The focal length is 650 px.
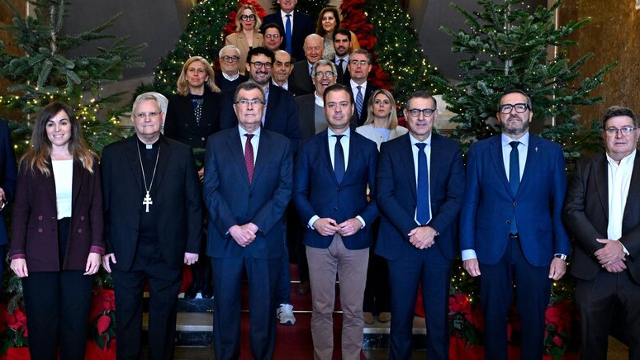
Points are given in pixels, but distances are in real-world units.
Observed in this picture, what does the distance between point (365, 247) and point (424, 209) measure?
415 mm

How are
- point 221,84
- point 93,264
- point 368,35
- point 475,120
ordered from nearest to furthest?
point 93,264
point 475,120
point 221,84
point 368,35

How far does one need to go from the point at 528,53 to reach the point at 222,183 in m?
2.16

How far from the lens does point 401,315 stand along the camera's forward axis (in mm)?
3885

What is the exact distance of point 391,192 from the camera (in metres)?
3.86

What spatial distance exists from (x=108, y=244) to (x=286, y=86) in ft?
7.95

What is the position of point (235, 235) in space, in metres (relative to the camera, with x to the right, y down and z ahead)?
(-0.49, 0.32, 3.75)

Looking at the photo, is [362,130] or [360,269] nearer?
[360,269]

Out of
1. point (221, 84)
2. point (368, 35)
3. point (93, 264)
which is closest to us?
point (93, 264)

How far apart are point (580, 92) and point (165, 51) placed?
668 cm

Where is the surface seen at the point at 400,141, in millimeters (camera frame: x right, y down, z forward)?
(481, -231, 3918)

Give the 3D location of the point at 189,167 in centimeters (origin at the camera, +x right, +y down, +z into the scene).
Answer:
(-78, -8, 384)

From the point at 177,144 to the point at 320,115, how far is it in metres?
1.60

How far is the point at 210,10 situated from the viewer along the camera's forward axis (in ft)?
30.5

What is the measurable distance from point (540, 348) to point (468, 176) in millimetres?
1088

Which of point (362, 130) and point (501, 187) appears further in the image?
point (362, 130)

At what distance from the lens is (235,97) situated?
12.7 feet

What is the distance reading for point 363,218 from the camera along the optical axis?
151 inches

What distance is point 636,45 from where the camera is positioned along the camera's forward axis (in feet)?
17.3

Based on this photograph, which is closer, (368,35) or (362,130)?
(362,130)

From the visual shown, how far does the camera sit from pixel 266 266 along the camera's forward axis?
3.88 m

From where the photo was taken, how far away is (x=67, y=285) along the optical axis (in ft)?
11.9

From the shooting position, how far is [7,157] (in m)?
3.72
